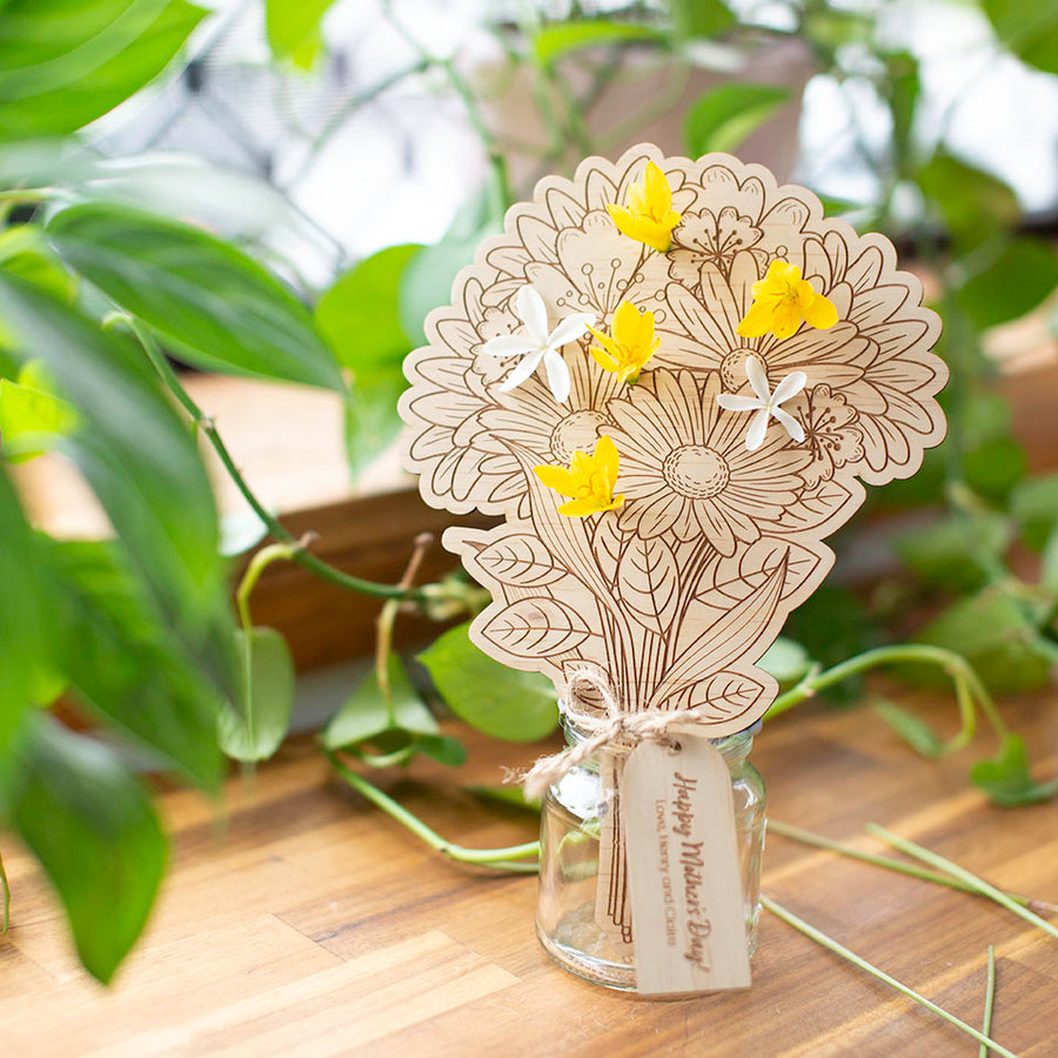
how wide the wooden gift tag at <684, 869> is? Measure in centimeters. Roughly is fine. About 3 cm across.
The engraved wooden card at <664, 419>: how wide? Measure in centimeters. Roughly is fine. 14 cm, roughly.
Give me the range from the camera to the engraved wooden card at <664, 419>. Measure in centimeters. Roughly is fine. I'd say 49 cm.
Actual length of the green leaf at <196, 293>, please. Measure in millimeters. around 76 mm
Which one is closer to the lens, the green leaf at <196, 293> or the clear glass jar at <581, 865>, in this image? Pretty sure it's the green leaf.
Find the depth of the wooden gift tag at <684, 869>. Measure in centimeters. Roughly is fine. About 47 cm.
